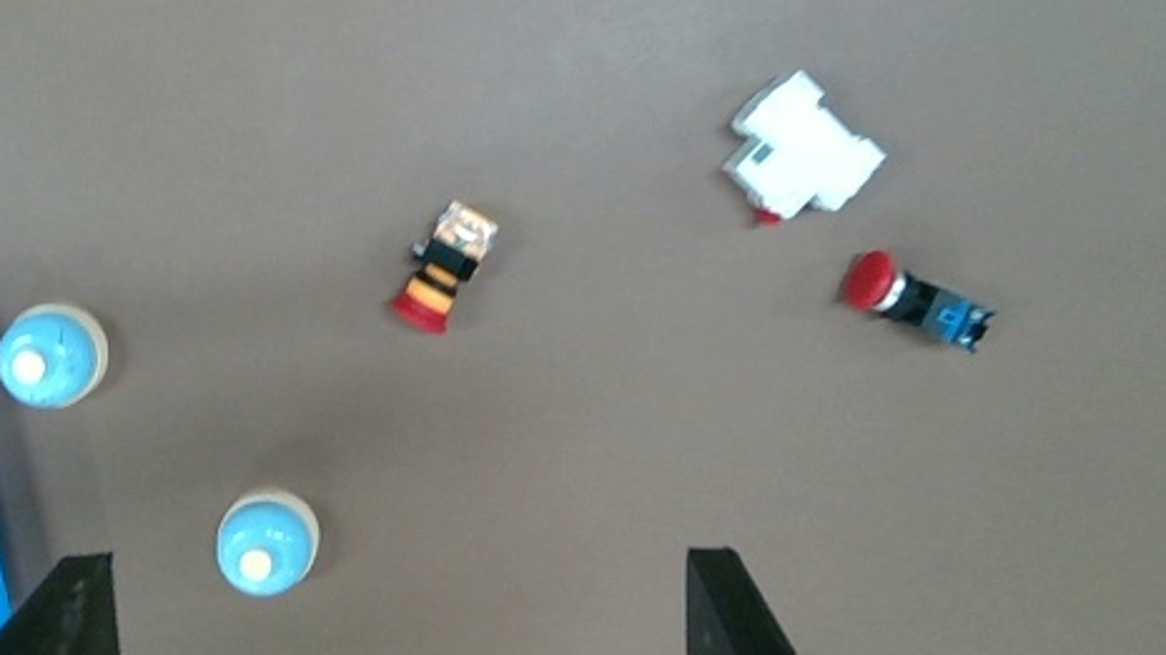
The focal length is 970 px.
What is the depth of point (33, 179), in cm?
61.5
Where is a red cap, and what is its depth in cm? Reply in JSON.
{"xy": [873, 274], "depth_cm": 58.2}
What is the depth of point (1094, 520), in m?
0.619
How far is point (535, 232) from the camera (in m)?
0.611
